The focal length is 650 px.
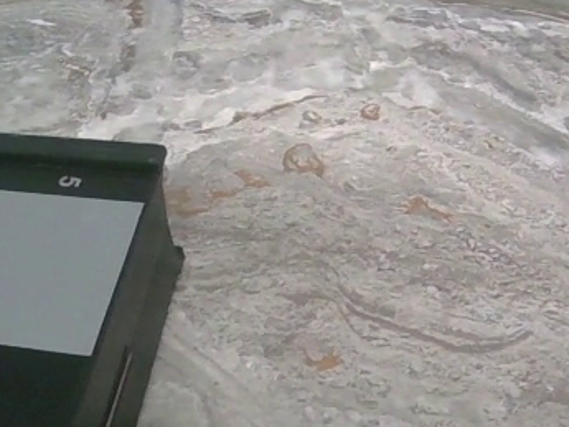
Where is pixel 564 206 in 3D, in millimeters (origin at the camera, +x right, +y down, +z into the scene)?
(85, -2, 203)

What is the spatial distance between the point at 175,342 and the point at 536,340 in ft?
0.312

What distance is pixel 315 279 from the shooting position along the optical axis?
0.604ft

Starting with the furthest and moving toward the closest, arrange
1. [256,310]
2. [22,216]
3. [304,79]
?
[304,79], [256,310], [22,216]

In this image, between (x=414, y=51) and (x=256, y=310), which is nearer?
(x=256, y=310)

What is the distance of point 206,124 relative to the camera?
23.0cm

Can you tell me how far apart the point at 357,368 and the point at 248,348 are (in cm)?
2.9

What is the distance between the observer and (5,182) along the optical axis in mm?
154

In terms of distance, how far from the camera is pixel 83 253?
0.456 ft

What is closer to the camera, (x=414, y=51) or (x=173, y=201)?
(x=173, y=201)

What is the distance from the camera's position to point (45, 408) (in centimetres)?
11.4

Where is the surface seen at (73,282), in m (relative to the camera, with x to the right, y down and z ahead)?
(-0.045, 0.015, 0.134)

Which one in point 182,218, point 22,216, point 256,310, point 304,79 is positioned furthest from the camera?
point 304,79

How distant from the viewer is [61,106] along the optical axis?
23.7 centimetres

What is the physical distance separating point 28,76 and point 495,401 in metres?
0.202

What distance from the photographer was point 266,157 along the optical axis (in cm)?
21.8

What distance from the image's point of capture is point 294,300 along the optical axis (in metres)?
0.179

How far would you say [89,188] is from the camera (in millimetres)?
152

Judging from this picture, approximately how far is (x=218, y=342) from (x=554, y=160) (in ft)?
0.411

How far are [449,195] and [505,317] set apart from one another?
1.81 inches

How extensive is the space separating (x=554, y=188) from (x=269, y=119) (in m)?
0.096

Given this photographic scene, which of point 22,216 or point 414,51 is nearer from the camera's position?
point 22,216

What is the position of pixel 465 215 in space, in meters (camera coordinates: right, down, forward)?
(0.055, 0.001, 0.201)
